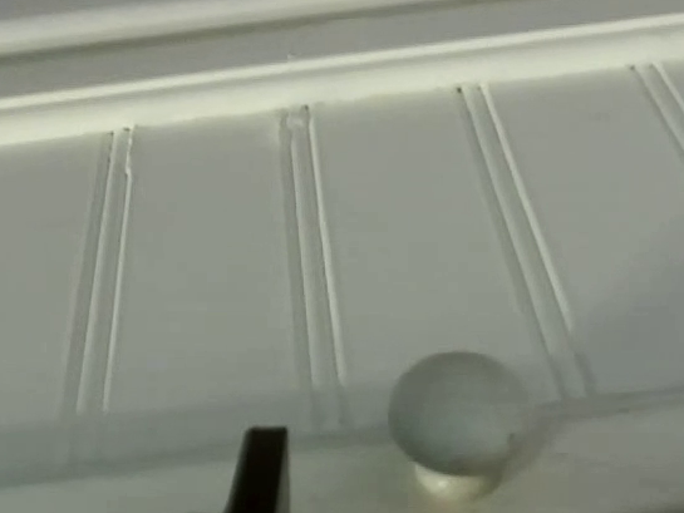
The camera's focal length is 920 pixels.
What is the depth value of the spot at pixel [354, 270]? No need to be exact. The spot at pixel [354, 270] sits about 24 cm away.
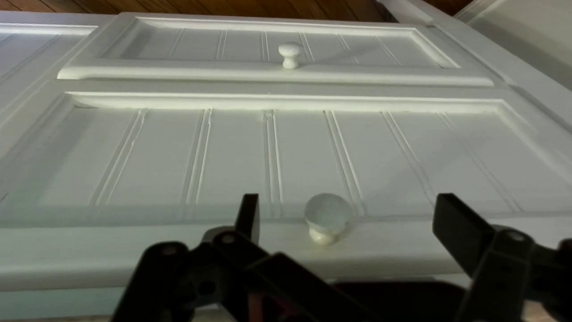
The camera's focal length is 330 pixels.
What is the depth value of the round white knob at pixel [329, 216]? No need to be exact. The round white knob at pixel [329, 216] sits about 17 cm away.
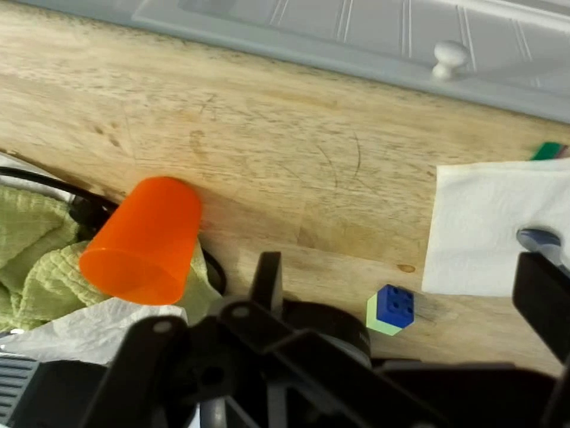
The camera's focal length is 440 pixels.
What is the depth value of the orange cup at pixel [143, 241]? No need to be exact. The orange cup at pixel [143, 241] sits about 32 cm away.
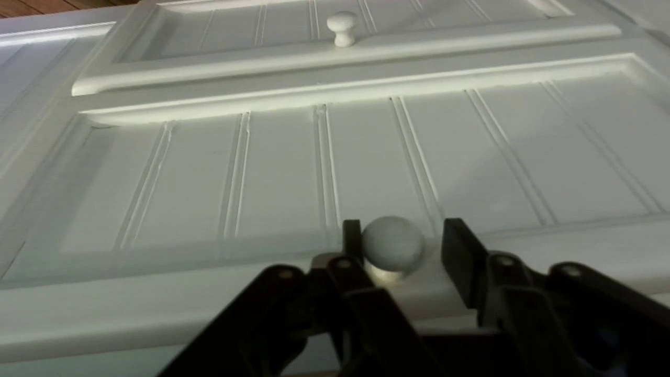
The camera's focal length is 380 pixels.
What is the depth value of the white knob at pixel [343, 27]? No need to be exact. The white knob at pixel [343, 27] sits about 31 cm away.
